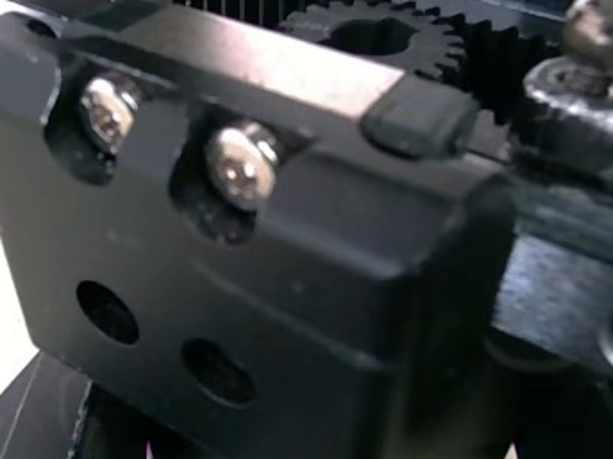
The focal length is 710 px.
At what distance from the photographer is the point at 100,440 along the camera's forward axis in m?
0.065

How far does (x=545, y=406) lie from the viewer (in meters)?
0.074

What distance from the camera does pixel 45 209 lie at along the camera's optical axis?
5.0 cm

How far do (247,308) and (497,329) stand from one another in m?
0.019

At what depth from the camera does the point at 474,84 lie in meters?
0.064

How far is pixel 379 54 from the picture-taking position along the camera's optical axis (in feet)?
0.210

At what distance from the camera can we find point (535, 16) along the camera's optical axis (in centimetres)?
6.3

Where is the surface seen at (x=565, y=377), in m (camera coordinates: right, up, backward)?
(0.025, -0.015, -0.070)

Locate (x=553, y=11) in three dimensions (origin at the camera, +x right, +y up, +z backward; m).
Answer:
(0.022, 0.019, -0.064)

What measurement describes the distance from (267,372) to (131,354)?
0.012 m

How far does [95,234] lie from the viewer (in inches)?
1.94

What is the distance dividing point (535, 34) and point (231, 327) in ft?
0.120

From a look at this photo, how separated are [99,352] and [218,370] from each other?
10 millimetres

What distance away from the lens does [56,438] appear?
0.199 ft

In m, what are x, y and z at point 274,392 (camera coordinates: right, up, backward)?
(-0.002, -0.011, -0.048)

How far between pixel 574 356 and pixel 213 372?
2.6 cm

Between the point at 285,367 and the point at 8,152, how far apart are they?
0.025 meters

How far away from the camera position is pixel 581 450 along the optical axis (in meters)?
0.068
